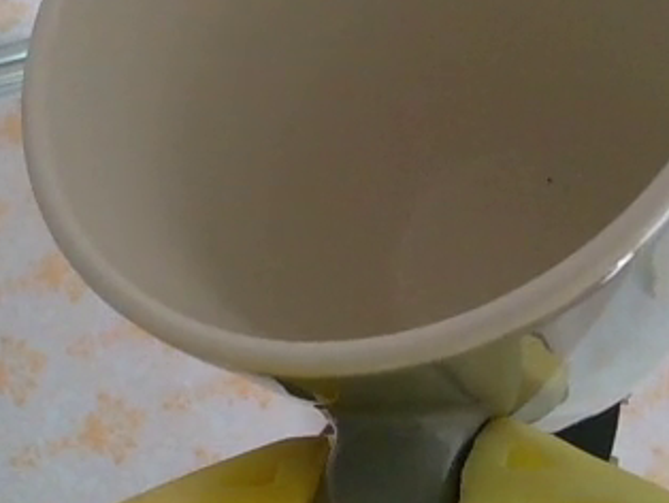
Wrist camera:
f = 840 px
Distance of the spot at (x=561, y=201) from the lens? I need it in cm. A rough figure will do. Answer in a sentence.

From the viewpoint of this photo, the spot at (x=561, y=201) is 13 centimeters away.

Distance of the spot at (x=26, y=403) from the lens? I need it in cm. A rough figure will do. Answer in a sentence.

From the viewpoint of this photo, the spot at (x=26, y=403) is 71 centimeters away.

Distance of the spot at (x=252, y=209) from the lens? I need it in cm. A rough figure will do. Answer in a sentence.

From the viewpoint of this photo, the spot at (x=252, y=209) is 13 centimeters away.

